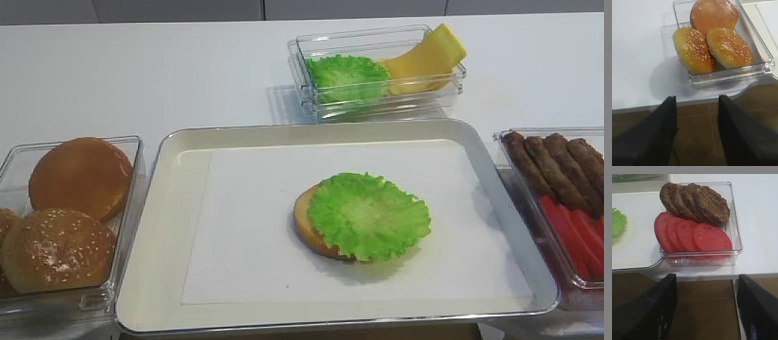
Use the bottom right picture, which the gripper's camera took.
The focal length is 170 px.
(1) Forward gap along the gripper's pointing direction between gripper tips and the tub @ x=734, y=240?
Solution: 21.4 centimeters
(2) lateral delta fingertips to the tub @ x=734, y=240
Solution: right 5.5 centimeters
